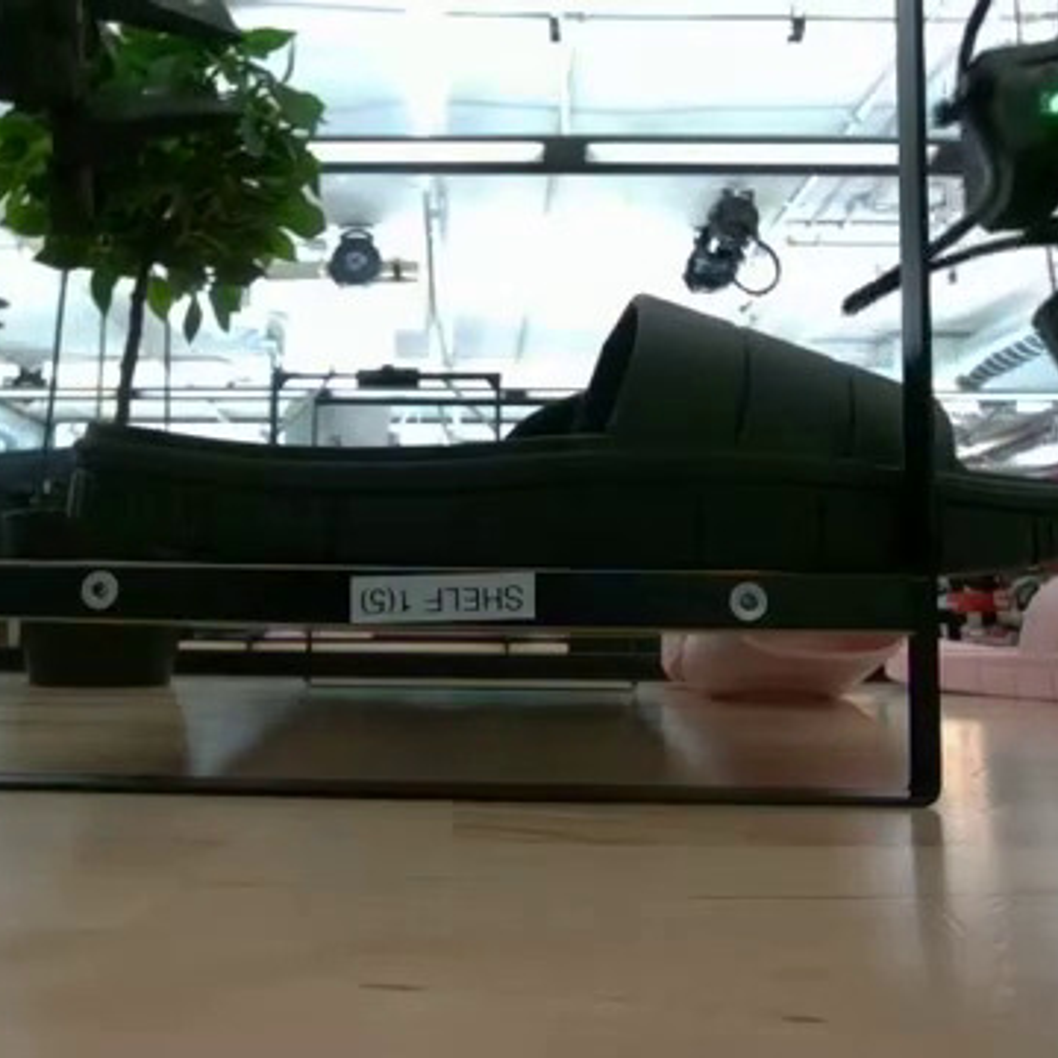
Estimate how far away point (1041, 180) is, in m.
0.403
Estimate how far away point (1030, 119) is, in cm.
39.1
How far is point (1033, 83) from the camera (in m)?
0.394
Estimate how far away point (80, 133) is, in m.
0.474
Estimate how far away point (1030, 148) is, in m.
0.394
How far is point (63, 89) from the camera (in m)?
0.464
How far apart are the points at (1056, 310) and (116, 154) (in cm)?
44.0
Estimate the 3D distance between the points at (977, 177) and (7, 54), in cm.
44.3
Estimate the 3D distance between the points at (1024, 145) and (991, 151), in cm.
1.7
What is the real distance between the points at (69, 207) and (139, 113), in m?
0.059
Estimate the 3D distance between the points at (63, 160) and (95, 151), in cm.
2.0
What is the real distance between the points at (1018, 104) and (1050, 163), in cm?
2.8
